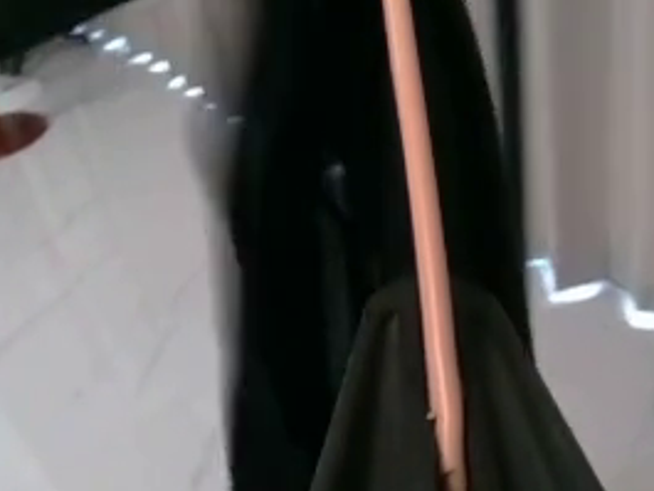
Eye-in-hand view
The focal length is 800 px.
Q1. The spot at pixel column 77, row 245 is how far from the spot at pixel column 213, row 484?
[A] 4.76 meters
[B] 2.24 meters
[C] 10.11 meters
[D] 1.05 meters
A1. D

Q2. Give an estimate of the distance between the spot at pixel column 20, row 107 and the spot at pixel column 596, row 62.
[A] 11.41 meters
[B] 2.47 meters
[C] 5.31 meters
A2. B

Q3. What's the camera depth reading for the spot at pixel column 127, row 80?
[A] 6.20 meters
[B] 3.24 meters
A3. B

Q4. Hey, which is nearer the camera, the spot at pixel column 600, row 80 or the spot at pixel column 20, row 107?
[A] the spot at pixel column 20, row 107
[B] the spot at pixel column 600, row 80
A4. B

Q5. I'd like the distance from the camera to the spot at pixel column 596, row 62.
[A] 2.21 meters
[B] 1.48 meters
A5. B

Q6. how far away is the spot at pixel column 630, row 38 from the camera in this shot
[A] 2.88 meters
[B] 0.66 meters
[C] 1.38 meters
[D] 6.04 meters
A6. C

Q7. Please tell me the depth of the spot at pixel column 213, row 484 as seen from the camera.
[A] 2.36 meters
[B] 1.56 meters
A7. B

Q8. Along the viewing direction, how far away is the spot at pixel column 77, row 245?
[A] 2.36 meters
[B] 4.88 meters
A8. A

